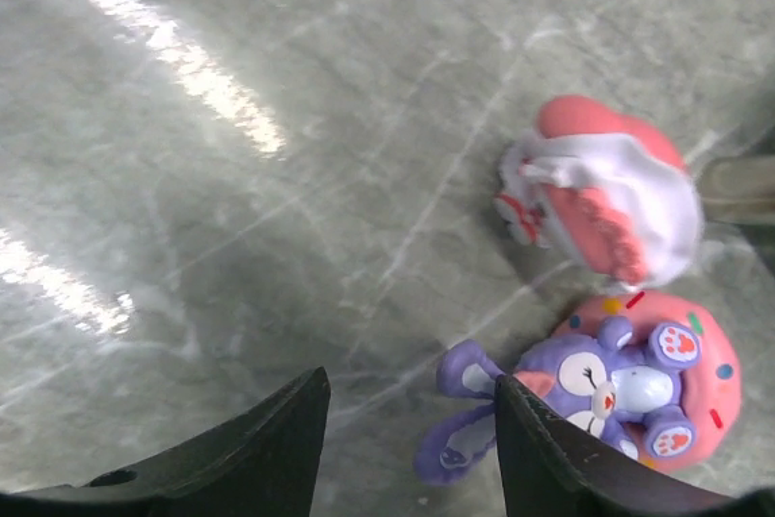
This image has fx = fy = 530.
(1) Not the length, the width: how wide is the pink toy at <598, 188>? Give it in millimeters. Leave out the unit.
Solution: 37
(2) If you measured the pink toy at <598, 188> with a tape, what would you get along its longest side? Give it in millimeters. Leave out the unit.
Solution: 58
